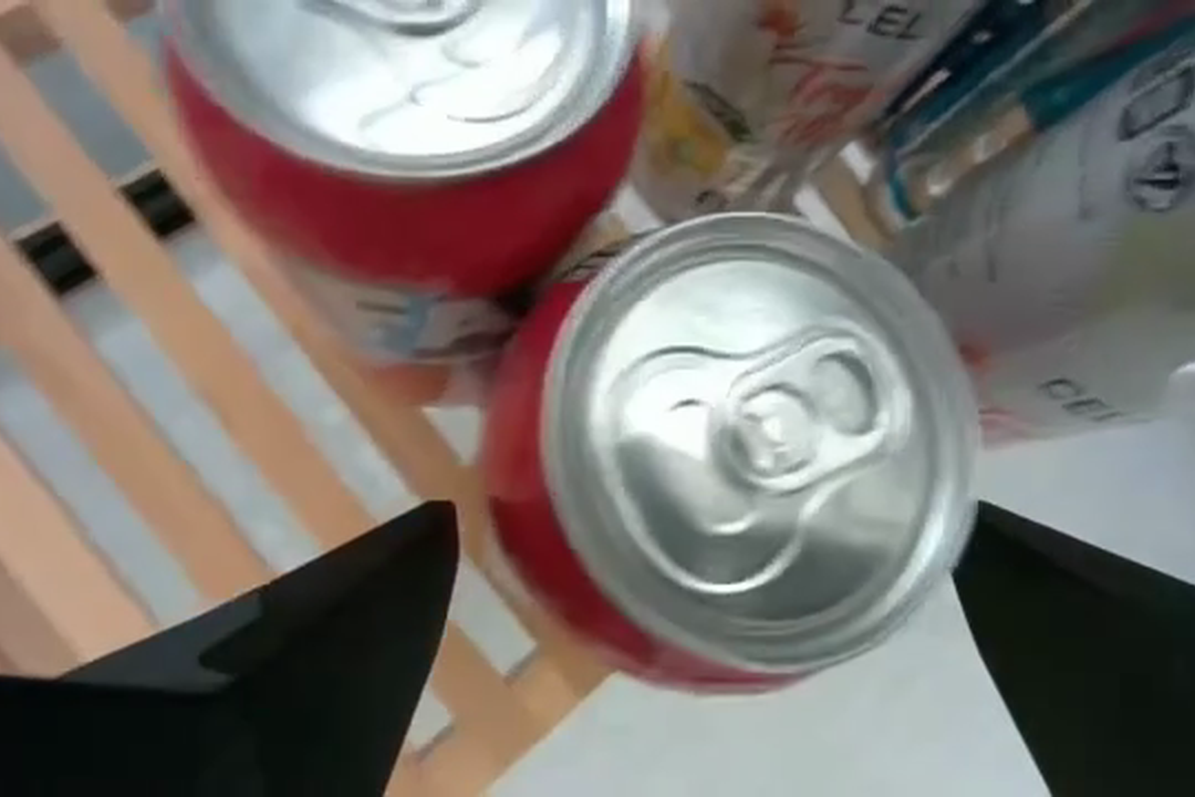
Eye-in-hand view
> If I nudge the silver lid located at (760, 439) away from the red canned beverage located at (410, 125), which way does it travel in the photo, right or left?
right
> If the silver lid located at (760, 439) were exchanged with the red canned beverage located at (410, 125), would the silver lid located at (760, 439) have to travel rightward in the camera's view?
no
